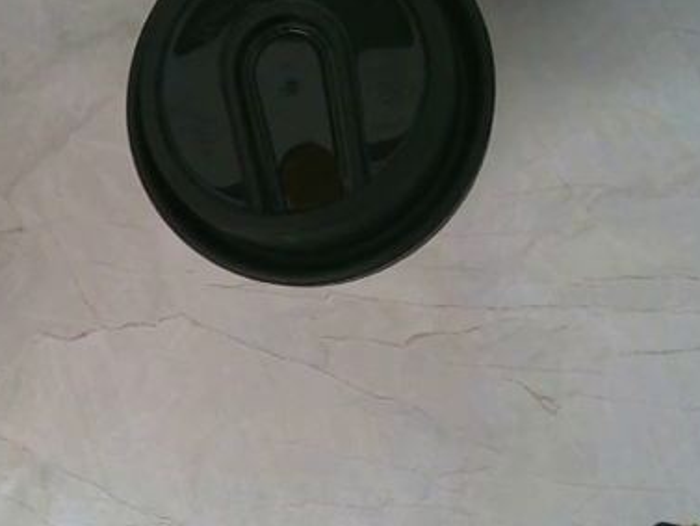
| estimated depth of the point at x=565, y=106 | 11 inches |
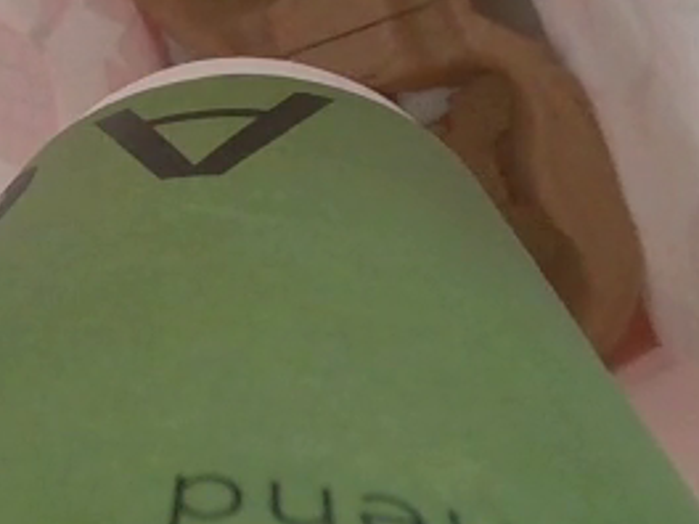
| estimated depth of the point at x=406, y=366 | 3 inches |
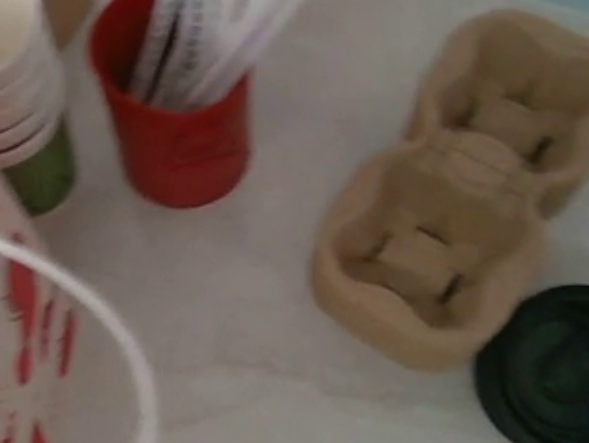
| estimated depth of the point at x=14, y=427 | 13 inches |
